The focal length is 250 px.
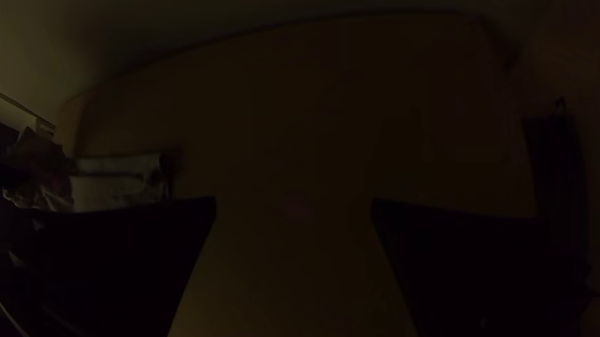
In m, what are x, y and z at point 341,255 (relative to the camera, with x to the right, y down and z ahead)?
(0.050, 0.106, 0.283)

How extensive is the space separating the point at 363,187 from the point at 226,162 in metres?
0.190

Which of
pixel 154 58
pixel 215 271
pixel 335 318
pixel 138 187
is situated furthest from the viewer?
pixel 154 58

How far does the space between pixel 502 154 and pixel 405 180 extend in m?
0.158

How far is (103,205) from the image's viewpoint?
1.249ft

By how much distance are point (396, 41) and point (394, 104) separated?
113 mm

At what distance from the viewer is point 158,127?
1.271 feet

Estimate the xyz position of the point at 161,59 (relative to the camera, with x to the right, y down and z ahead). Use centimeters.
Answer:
(-30.4, -23.3, 43.8)

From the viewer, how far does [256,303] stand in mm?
290

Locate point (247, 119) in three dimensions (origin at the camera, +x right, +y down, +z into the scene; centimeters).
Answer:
(-7.6, -7.1, 34.7)

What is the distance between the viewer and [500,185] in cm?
25.1

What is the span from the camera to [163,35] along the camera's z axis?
0.390m

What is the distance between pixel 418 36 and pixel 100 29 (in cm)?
61.2

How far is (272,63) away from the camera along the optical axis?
14.19 inches

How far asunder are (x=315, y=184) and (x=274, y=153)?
0.069m

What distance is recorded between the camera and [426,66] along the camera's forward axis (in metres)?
0.305

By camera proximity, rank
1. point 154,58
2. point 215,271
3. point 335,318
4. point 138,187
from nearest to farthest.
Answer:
1. point 335,318
2. point 215,271
3. point 138,187
4. point 154,58

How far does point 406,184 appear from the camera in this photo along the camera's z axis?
28.3cm

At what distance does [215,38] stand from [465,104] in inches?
18.24

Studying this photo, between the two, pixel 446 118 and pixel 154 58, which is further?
pixel 154 58

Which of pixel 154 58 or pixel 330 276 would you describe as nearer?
pixel 330 276

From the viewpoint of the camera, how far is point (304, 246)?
0.294m

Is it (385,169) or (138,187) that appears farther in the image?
(138,187)
